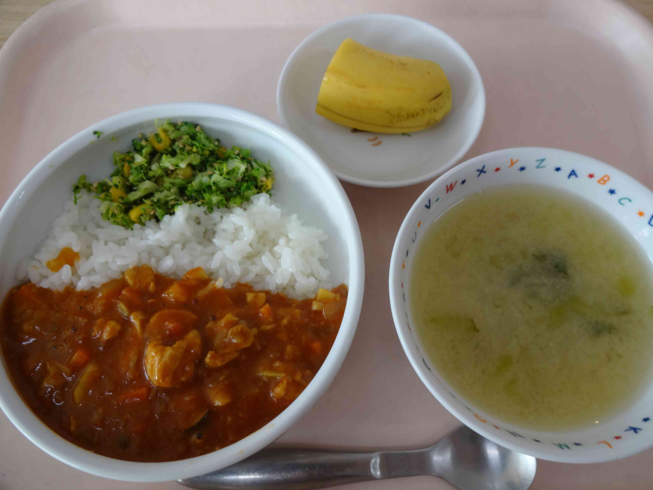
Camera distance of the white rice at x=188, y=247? The camera is 24.2 cm from the white rice at x=188, y=247.
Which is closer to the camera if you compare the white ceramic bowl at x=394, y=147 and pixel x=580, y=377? Pixel x=580, y=377 is closer.
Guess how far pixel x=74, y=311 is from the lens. About 22.2 cm from the camera.
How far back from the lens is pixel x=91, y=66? That's 29.7 cm.
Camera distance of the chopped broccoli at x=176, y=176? 24.0 cm, roughly.
